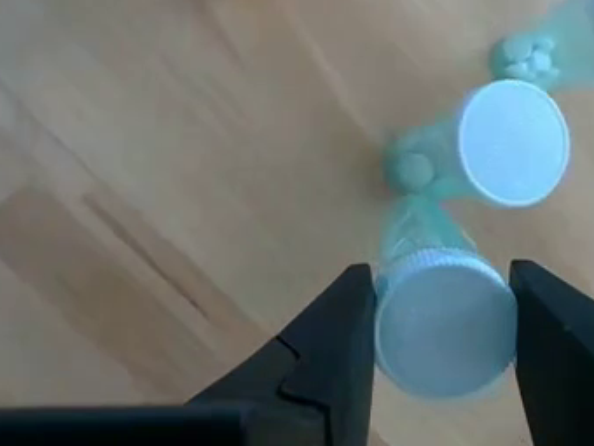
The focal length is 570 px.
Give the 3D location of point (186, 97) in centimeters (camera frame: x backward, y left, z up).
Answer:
(-16.2, 3.0, 3.5)

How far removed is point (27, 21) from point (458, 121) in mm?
116

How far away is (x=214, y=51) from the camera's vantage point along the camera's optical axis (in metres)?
0.162

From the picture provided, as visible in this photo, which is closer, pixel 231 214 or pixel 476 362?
pixel 476 362

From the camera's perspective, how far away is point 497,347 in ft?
0.298

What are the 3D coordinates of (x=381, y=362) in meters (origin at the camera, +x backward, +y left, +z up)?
(-0.093, -0.014, -0.023)

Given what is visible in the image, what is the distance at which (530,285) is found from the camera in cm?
8.8

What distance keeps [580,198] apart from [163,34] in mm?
140

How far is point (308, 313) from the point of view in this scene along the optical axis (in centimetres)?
8.4

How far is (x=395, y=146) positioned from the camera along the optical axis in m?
0.168

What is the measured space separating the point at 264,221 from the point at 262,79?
4.1cm

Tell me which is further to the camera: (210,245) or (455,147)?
(210,245)

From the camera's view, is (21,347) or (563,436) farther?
(21,347)

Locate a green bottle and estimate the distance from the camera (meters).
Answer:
[435, 319], 0.091 meters

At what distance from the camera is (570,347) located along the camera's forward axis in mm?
69

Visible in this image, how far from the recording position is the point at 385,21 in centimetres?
16.8

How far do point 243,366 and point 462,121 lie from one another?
66 mm

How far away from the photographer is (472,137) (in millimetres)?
109
